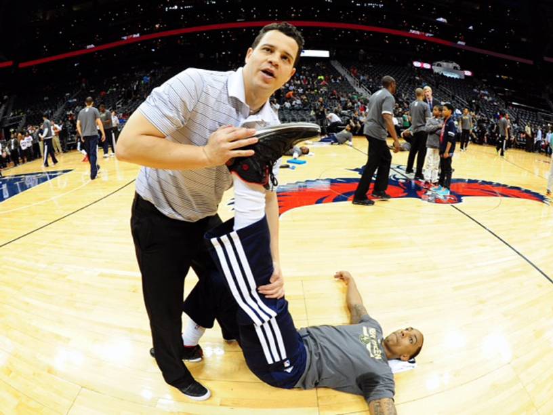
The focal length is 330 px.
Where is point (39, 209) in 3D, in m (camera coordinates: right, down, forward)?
(-3.54, 0.03, 4.93)

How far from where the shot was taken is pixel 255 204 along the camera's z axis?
1219 mm

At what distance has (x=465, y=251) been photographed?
3.24 m

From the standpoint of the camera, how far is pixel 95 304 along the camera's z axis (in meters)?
2.42

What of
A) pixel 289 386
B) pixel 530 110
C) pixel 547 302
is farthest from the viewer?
pixel 530 110

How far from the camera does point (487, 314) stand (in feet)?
7.42

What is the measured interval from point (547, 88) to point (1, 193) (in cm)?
3211

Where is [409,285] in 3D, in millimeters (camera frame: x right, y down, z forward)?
(1052, 618, 2602)

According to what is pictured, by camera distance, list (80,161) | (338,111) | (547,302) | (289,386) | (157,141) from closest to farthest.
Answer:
(157,141) < (289,386) < (547,302) < (80,161) < (338,111)

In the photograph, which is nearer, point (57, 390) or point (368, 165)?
point (57, 390)

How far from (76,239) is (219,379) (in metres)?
2.77

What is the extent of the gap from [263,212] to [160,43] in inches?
1175

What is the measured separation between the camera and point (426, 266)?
9.56ft

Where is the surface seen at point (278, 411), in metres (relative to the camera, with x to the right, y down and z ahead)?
(0.01, 0.95, 1.54)

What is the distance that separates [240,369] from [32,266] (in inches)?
97.0

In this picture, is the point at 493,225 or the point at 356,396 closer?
the point at 356,396

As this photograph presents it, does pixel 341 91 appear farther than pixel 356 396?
Yes

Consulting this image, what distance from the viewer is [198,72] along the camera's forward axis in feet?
3.68

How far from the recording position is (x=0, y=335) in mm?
2098

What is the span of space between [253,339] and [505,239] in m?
3.36

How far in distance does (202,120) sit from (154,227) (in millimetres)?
494

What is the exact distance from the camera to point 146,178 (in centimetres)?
133

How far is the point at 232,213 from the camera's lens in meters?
4.14
